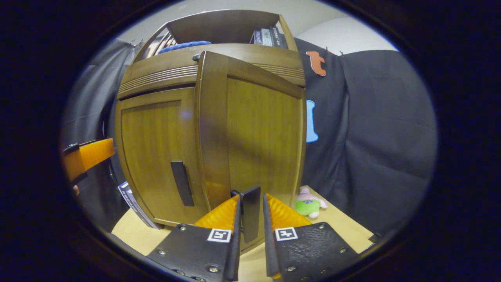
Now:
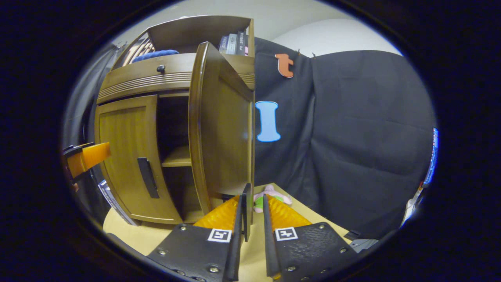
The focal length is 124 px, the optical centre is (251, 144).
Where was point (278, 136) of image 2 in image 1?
[315, 137]
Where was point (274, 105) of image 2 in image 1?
[312, 104]
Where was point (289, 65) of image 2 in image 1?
[321, 63]
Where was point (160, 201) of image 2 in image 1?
[193, 208]
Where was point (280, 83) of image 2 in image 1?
[314, 81]
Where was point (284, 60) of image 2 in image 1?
[315, 58]
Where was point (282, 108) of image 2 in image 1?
[318, 107]
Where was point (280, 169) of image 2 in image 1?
[315, 171]
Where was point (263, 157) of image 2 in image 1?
hidden
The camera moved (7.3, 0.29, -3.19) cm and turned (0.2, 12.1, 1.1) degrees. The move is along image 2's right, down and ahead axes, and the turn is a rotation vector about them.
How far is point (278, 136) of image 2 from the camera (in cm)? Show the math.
In image 1: (315, 137)
Lens distortion: too large to triangulate
Estimated depth: about 86.7 cm
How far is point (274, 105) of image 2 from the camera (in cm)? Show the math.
In image 1: (312, 104)
Lens distortion: too large to triangulate
Estimated depth: about 82.4 cm
